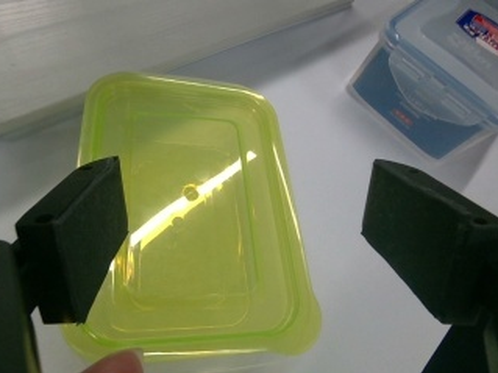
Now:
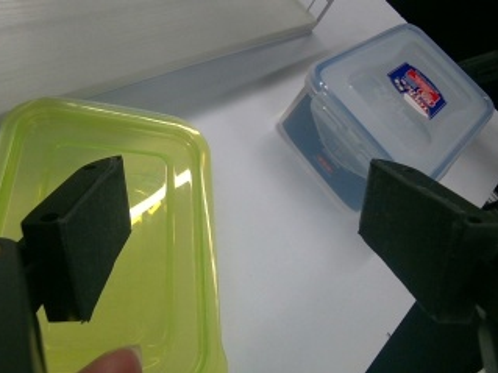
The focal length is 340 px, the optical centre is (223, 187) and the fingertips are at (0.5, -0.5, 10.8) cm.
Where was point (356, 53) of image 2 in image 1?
[422, 6]
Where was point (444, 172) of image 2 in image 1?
out of view
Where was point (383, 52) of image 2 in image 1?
[446, 2]
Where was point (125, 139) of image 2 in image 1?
[198, 108]
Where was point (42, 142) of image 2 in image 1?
[124, 114]
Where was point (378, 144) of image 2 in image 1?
[463, 86]
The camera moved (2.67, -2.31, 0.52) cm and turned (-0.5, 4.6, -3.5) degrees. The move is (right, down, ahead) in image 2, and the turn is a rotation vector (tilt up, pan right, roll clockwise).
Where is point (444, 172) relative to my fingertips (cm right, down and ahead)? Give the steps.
In image 1: out of view, so can't triangulate
Estimated depth ≈ 25.1 cm
Right of the camera ≈ 16.5 cm
Down from the camera ≈ -1.1 cm
Offset = (right, down, depth) - fingertips = (16.5, -1.1, 25.1) - (0.5, -0.5, 10.8) = (16.0, -0.6, 14.3) cm
Between the fingers? no
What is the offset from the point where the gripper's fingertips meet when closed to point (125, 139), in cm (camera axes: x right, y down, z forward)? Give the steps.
In image 1: (198, 108)
Lens distortion: small
With the camera's turn undone = (198, 108) rotated by (0.5, -4.6, 3.5) degrees = (175, 102)
Shift in x = 175 - 125 = 50 px
Pixels from centre = 175 - 223 = -48 px
Depth = (focal length * move right - pixels from centre * move ahead) / shift = (340 * 2.67 - (-48) * 0.52) / 50 = (907.8 - (-24.96)) / 50 = 932.76 / 50 = 18.7 cm
Right of the camera = (x - centre x) * depth / focal length = (125 - 223) * 18.7 / 340 = -5.4 cm
Down from the camera = (y - centre y) * depth / focal length = (139 - 187) * 18.7 / 340 = -2.6 cm
Offset = (right, down, depth) - fingertips = (-5.4, -2.6, 18.7) - (0.5, -0.5, 10.8) = (-5.9, -2.1, 7.9) cm
Between the fingers? no
